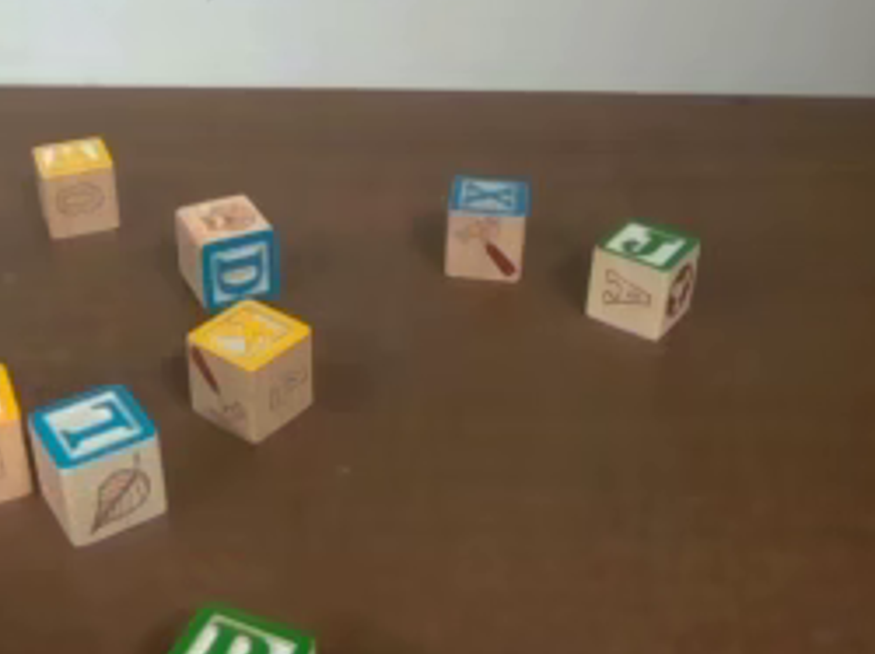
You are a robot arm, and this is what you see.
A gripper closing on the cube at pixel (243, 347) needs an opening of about 4 cm.
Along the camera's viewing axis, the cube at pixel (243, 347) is 37 cm out.
